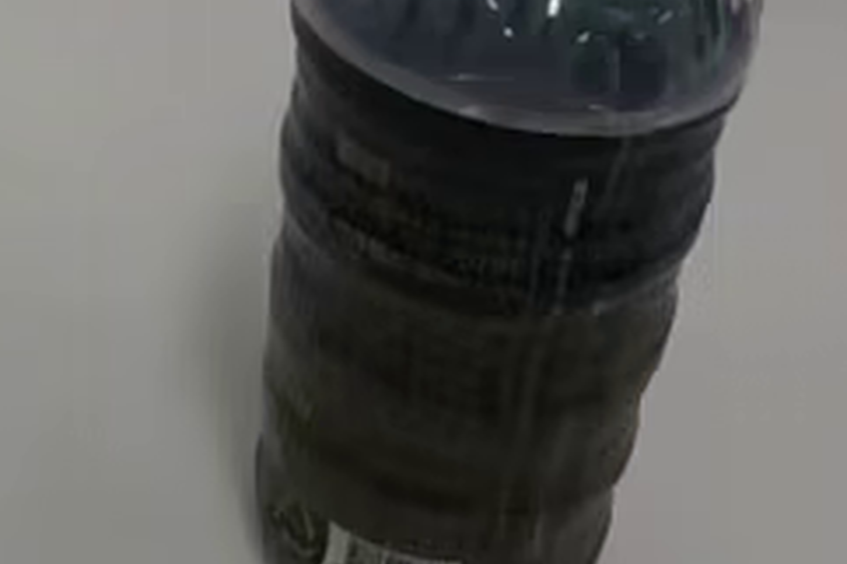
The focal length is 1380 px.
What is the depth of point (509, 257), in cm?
19.3
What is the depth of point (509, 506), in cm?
22.2
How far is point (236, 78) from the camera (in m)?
0.399
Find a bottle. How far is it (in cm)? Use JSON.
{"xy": [509, 134], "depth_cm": 18.0}
